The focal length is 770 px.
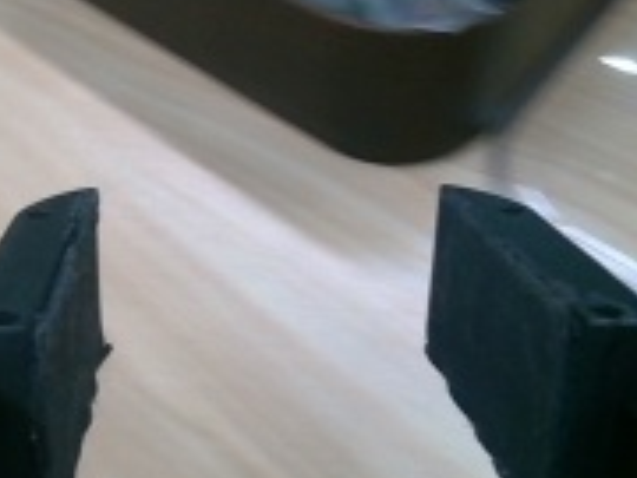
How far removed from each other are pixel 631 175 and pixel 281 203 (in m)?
0.114

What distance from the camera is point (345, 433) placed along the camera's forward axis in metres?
0.222

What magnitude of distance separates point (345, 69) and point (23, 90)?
5.41 inches

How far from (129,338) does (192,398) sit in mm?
29

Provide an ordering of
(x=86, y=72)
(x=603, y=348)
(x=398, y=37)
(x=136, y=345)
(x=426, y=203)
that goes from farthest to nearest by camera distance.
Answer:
(x=86, y=72)
(x=426, y=203)
(x=136, y=345)
(x=398, y=37)
(x=603, y=348)

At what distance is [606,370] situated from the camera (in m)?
0.076

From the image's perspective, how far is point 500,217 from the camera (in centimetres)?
9.3

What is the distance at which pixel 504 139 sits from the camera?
0.274m

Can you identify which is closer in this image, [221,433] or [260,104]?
[221,433]

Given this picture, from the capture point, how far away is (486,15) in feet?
0.712

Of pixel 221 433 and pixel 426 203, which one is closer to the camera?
pixel 221 433

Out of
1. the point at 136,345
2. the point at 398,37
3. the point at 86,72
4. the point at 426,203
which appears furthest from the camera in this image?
the point at 86,72

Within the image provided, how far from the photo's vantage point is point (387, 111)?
24.3cm

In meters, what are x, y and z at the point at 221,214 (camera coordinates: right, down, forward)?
(-0.034, -0.009, 0.259)

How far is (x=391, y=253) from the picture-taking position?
0.251 m

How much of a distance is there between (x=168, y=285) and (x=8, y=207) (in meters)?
0.068

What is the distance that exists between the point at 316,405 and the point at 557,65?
15.4 cm

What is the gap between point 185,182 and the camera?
26.6 centimetres

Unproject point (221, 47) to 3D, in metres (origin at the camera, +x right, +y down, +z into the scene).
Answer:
(-0.035, -0.068, 0.268)

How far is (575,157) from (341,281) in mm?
91

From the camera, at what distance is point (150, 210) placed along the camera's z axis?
0.853 ft

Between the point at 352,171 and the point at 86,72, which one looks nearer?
the point at 352,171

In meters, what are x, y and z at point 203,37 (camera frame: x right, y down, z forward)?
(-0.042, -0.073, 0.270)
